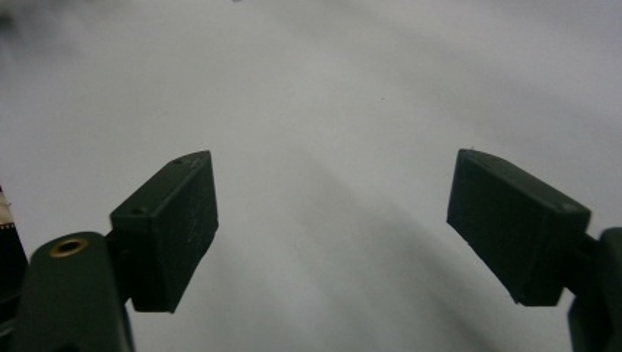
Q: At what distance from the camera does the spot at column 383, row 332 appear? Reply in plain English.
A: The distance between the lens and the spot at column 383, row 332 is 11.3 centimeters.
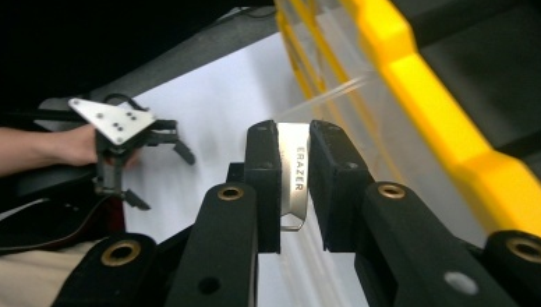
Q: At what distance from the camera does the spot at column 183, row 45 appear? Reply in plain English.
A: The distance between the lens and the spot at column 183, row 45 is 148.5 centimeters.
